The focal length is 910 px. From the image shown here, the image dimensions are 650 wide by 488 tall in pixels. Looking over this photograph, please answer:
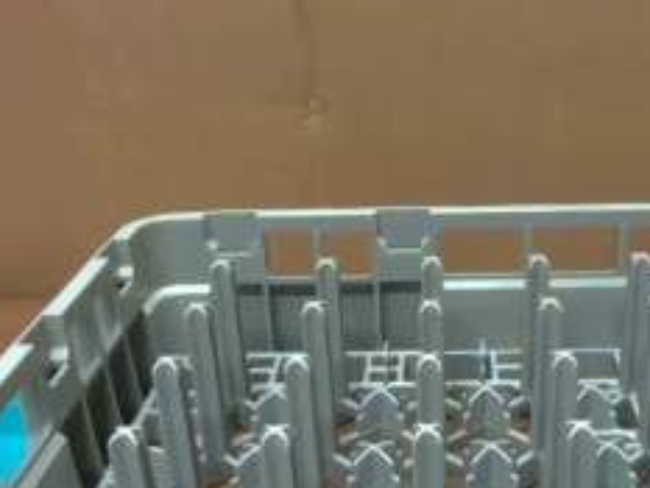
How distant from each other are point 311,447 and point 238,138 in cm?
27.3

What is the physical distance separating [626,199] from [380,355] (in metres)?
0.202

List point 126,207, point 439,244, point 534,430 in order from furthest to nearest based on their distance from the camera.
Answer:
point 126,207, point 439,244, point 534,430

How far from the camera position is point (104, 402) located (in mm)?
433

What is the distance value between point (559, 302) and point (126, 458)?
27.1cm

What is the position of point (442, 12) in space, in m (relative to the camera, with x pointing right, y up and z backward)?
(0.073, 0.140, -0.563)

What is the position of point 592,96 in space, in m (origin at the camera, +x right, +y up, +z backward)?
(0.167, 0.092, -0.560)

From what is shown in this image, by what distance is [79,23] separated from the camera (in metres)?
0.611

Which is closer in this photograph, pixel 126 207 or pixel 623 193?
pixel 623 193

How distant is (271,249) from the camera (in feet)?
1.724

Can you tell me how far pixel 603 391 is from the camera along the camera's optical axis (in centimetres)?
46.1

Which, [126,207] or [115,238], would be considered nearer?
[115,238]

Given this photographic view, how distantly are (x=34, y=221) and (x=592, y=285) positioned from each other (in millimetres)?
392

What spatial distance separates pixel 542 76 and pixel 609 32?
47 millimetres

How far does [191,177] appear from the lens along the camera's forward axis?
63.1cm

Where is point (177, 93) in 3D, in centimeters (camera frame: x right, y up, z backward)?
(-9.3, 9.5, -61.3)

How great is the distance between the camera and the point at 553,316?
1.477 feet

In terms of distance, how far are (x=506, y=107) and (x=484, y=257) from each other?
10.9 centimetres

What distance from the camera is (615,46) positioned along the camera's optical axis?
548 mm

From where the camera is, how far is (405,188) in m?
0.603

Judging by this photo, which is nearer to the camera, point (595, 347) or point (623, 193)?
point (595, 347)

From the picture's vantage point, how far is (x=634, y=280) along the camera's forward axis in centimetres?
48.3

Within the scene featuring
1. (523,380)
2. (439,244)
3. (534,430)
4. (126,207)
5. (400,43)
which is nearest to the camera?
(534,430)
